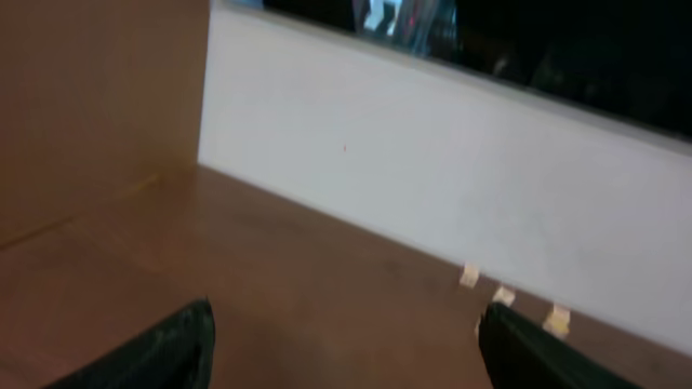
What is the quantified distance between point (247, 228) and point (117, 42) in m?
0.381

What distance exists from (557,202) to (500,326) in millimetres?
689

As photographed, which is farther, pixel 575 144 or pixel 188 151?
pixel 188 151

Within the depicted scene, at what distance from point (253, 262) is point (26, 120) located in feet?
1.246

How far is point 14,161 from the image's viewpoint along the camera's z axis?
1.586 ft

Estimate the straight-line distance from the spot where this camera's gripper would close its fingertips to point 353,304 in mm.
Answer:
516

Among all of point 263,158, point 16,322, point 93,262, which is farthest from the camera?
point 263,158

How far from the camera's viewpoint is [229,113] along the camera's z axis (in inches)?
31.27

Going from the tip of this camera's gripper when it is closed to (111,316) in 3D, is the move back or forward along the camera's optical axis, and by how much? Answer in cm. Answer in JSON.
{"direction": "forward", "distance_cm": 36.0}

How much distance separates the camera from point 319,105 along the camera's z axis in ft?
2.393

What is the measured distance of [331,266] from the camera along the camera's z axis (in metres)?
0.660

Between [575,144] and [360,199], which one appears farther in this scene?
[360,199]

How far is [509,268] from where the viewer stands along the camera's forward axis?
0.746 m

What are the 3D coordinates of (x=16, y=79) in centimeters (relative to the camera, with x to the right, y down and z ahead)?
(-43.1, -15.0, 45.1)

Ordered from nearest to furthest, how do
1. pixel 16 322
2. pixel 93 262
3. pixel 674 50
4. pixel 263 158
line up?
1. pixel 16 322
2. pixel 93 262
3. pixel 674 50
4. pixel 263 158

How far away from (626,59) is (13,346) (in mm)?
972

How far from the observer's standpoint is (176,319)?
7.8 centimetres

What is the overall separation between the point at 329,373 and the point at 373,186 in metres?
0.402

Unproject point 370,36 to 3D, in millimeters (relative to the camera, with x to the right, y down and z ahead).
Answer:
(42, -315, 694)

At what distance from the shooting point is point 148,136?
0.690m

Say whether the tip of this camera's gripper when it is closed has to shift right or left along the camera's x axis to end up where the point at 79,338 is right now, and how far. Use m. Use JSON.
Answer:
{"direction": "left", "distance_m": 0.324}

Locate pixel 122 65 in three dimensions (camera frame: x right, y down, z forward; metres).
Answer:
(-0.379, -0.217, 0.580)

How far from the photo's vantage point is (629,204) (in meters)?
0.636

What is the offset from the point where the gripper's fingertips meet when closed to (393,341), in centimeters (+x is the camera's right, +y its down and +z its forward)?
(6.9, 19.4, 44.5)

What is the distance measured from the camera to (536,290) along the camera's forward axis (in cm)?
74.7

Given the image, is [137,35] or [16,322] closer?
[16,322]

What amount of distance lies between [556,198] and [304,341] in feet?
1.738
